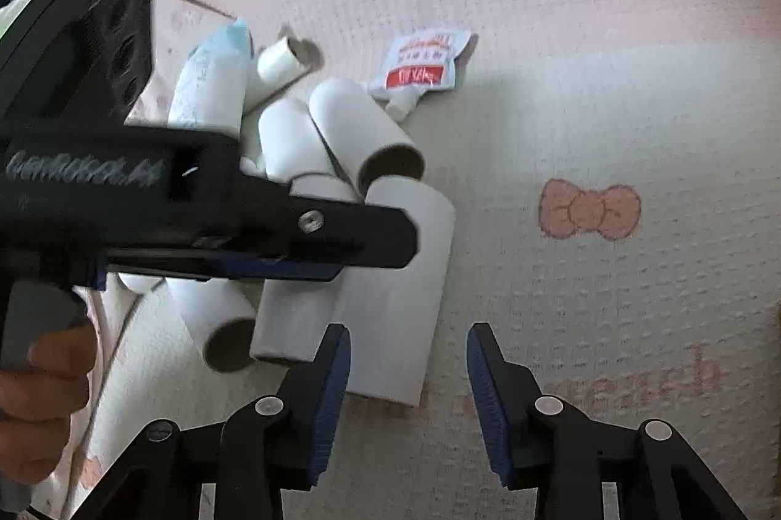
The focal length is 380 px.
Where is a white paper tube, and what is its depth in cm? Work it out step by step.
Position in the image: (389, 308)
Edge pixels: (341, 277), (441, 298)
Apparent span = sqrt((441 - 341)^2 + (298 - 277)^2) = 102 px
Real span: about 4.7 cm
Distance from the camera = focal length * real span / apparent span = 380 * 4.7 / 102 = 17.5 cm
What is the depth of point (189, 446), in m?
0.065
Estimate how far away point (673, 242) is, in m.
0.149
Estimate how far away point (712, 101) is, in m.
0.174
